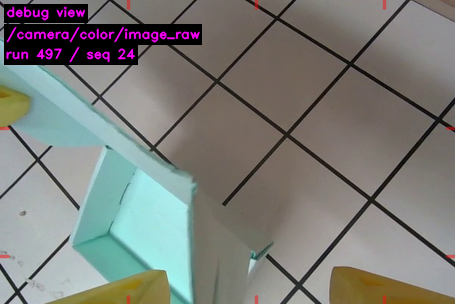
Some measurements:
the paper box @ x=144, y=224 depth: 11.3 inches
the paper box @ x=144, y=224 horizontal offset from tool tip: 3.8 inches left
